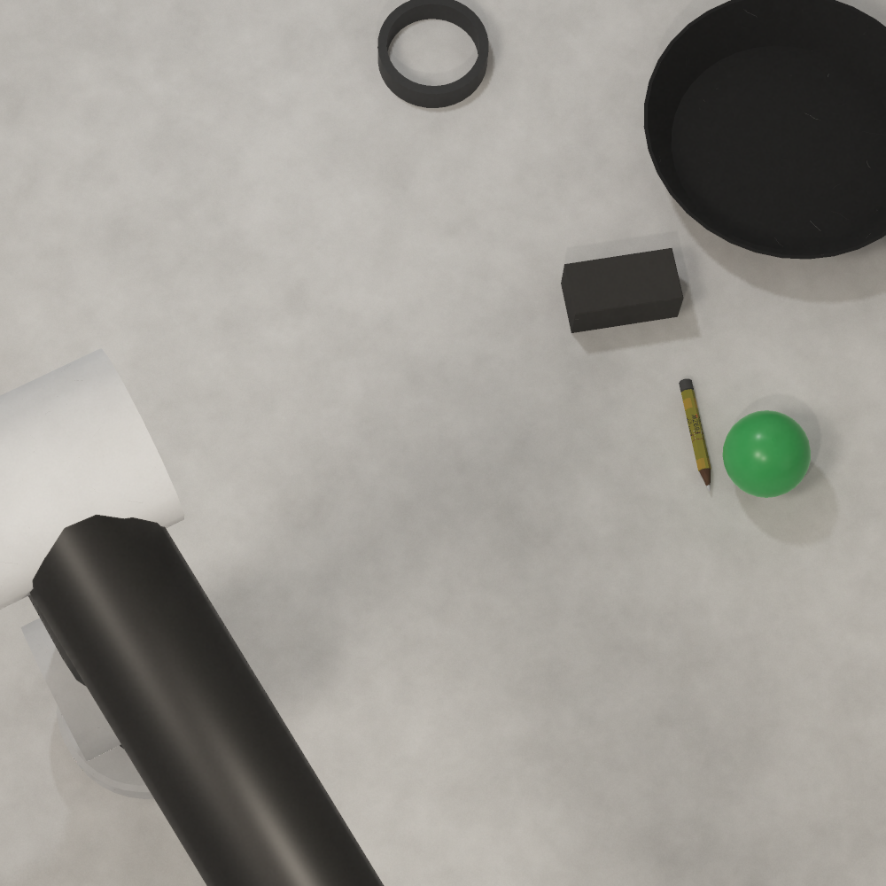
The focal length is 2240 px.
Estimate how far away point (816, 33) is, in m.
1.85
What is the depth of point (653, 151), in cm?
178.4
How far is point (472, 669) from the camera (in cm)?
168.2
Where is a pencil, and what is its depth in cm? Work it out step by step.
Position in the image: (695, 430)
Edge pixels: (684, 379), (709, 491)
Size in the image = sqrt((709 - 684)**2 + (491 - 379)**2) = 115 px
Real size ~ 9.2 cm
Distance = focal length * real size / size in the image = 2240 * 9.2 / 115 = 179.2 cm
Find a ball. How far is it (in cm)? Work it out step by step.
Position in the image: (766, 454)
Edge pixels: (723, 454), (810, 454)
Size in the image = 810 - 723 = 87 px
Real size ~ 6.5 cm
Distance = focal length * real size / size in the image = 2240 * 6.5 / 87 = 167.4 cm
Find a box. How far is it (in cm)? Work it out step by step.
Position in the image: (621, 290)
Edge pixels: (564, 299), (679, 281)
Size in the image = sqrt((679 - 564)**2 + (299 - 281)**2) = 116 px
Real size ~ 9.1 cm
Distance = focal length * real size / size in the image = 2240 * 9.1 / 116 = 175.7 cm
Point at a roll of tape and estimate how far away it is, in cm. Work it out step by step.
Position in the image: (426, 92)
Edge pixels: (377, 54), (487, 54)
Size in the image = 487 - 377 = 110 px
Real size ~ 9.0 cm
Distance = focal length * real size / size in the image = 2240 * 9.0 / 110 = 183.3 cm
